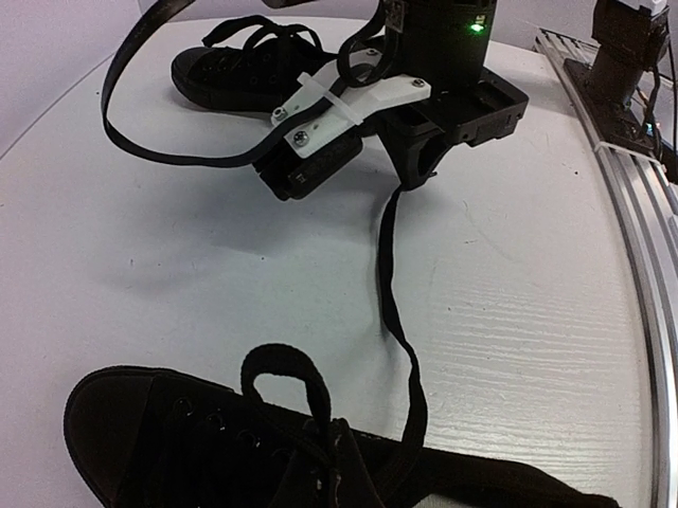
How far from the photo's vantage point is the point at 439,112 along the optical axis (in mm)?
160

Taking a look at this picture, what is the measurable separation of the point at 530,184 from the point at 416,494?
0.844 feet

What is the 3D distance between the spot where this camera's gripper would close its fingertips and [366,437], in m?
0.040

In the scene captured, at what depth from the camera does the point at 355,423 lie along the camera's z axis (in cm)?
17.0

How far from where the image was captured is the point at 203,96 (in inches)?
12.83

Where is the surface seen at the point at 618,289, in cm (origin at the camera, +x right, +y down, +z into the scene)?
(21.2, 3.1, 20.6)

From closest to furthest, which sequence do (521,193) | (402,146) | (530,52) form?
(402,146), (521,193), (530,52)

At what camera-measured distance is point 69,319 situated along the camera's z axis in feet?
0.674

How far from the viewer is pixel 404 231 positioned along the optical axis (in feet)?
0.792

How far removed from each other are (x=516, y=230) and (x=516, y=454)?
155mm

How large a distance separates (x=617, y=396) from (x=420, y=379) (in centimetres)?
13.4

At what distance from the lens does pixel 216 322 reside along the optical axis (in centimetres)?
20.5

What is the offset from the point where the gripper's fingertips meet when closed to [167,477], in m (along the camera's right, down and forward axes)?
(-0.066, 0.041, 0.021)

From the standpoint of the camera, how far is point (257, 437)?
125 millimetres

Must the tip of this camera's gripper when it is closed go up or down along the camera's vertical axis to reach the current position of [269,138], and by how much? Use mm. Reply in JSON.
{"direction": "up", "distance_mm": 106}

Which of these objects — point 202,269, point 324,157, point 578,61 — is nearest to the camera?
point 324,157

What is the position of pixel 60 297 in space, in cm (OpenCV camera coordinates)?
(-20.0, 3.7, 21.5)

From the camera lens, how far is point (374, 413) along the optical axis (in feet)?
0.568

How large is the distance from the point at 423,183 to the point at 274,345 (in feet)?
0.510

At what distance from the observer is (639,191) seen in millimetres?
251

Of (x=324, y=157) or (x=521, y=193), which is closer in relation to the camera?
(x=324, y=157)

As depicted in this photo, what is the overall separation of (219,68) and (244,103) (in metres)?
0.045

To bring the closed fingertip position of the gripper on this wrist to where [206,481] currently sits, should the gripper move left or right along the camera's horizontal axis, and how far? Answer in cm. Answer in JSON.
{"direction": "left", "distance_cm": 4.9}

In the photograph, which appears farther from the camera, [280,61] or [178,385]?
[280,61]

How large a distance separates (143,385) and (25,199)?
0.292 meters

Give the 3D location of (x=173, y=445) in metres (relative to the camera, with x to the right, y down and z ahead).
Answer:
(-0.063, 0.080, 0.121)
